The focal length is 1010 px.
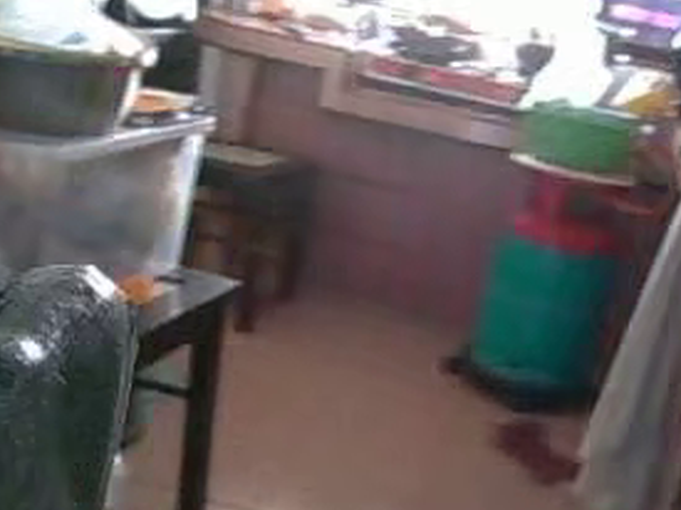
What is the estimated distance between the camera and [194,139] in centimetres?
144.9

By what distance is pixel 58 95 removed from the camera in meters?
1.203

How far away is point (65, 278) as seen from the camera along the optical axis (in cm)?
9.5

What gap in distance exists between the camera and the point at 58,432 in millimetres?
81

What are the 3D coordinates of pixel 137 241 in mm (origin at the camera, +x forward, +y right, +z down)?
(1376, -274, -18)

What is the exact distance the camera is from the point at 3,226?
117.4cm

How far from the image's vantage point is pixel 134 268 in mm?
1388

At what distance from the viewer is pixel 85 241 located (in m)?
1.251

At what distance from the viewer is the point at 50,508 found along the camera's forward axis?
79 millimetres

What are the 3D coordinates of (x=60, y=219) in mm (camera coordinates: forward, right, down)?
(1184, -324, -41)

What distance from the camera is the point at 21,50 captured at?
1171 mm
